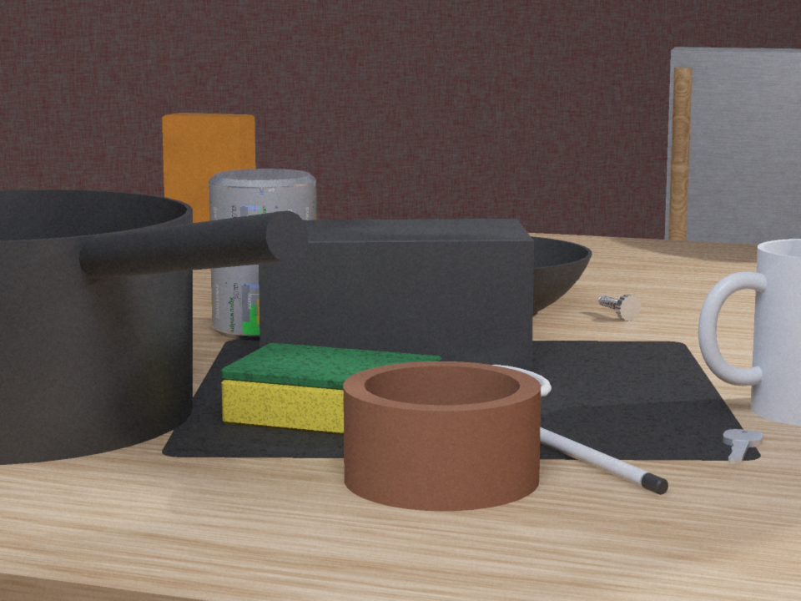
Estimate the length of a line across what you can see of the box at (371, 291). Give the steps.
True span ≈ 17.0 cm
Opposite edges: (258, 290), (533, 294)
Apparent span = sqrt((533 - 258)^2 + (294 - 290)^2) = 275 px
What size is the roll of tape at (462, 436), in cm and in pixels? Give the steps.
True span ≈ 9.3 cm
Opposite edges: (344, 436), (539, 436)
Apparent span = 539 - 344 = 195 px
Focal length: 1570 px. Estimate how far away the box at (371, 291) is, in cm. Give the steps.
Distance from the camera = focal length * true span / apparent span = 1570 * 17.0 / 275 = 97.1 cm
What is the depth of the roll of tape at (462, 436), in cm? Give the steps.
Distance from the camera = focal length * true span / apparent span = 1570 * 9.3 / 195 = 74.9 cm
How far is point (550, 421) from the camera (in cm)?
87.6
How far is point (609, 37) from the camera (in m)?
4.99
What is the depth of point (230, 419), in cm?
86.9
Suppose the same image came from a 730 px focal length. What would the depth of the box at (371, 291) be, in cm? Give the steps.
Distance from the camera = focal length * true span / apparent span = 730 * 17.0 / 275 = 45.1 cm
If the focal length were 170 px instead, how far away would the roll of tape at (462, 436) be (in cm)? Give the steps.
Distance from the camera = focal length * true span / apparent span = 170 * 9.3 / 195 = 8.1 cm
